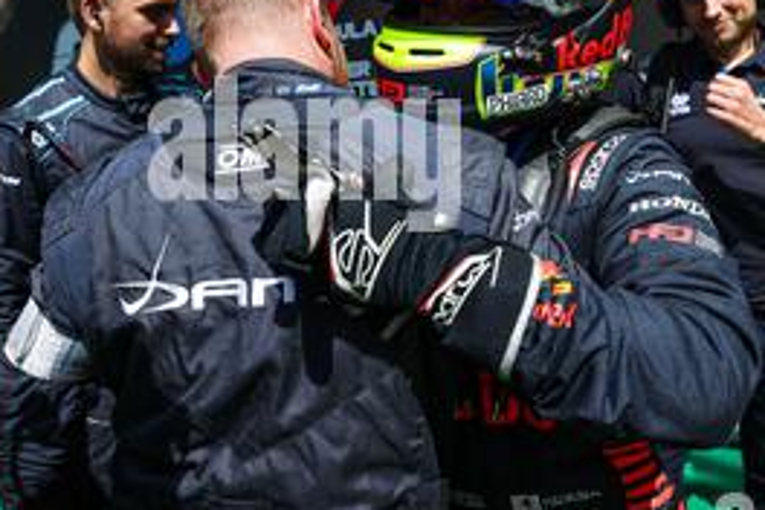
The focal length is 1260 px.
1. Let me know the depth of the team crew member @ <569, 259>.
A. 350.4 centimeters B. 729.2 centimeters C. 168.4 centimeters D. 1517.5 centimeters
C. 168.4 centimeters
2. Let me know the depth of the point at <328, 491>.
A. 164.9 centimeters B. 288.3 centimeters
A. 164.9 centimeters
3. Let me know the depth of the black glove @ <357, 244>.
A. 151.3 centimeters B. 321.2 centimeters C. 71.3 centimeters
A. 151.3 centimeters
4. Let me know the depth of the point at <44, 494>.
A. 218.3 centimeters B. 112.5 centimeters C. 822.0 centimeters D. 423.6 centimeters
A. 218.3 centimeters
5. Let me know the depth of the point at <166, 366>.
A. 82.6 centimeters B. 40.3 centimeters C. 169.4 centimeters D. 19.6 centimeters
C. 169.4 centimeters
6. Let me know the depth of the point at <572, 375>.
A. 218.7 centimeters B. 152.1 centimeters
B. 152.1 centimeters
